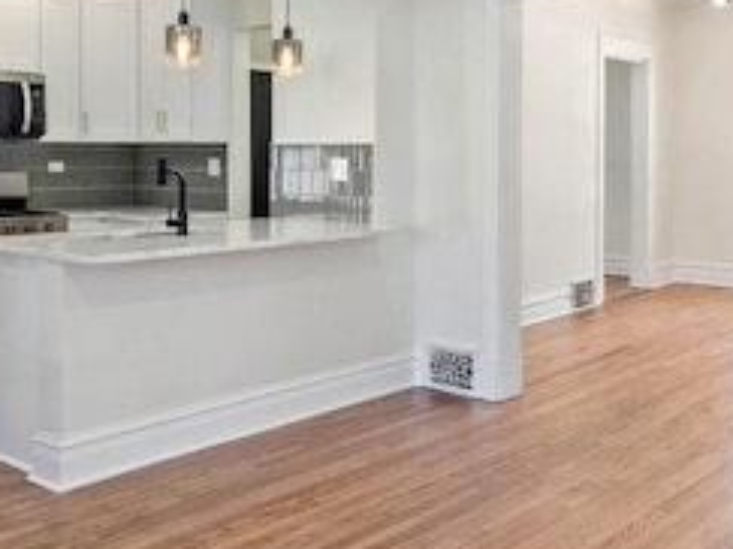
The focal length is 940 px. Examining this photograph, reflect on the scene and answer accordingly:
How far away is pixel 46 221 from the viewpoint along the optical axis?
620 centimetres

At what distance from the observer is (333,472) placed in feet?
13.0

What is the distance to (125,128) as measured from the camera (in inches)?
260

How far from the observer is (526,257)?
23.7 feet

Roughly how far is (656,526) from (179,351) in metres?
2.10

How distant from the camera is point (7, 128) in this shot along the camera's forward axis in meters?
6.08

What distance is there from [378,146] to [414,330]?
107 cm

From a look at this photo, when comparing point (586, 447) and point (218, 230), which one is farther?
point (218, 230)

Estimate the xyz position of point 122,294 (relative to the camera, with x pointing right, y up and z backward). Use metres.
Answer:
(-1.01, -0.07, -3.98)

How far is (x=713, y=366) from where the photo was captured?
223 inches

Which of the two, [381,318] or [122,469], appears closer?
[122,469]

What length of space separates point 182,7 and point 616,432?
356 cm

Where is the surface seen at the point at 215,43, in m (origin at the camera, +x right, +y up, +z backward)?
(-1.04, 1.60, -6.37)

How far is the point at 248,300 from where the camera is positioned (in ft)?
14.8

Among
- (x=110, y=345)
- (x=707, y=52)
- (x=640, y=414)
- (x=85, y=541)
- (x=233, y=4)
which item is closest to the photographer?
(x=85, y=541)

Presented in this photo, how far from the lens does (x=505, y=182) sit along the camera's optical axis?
496 cm

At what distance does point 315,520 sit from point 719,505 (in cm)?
149

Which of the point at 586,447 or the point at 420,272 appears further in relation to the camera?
the point at 420,272

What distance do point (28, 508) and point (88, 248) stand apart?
1.08m

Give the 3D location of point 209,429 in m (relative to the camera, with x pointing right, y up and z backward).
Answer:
(-0.70, -0.68, -4.34)

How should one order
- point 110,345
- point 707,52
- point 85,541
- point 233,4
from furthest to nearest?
point 707,52
point 233,4
point 110,345
point 85,541

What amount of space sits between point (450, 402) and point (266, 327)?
3.66 ft

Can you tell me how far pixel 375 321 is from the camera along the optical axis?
5176mm
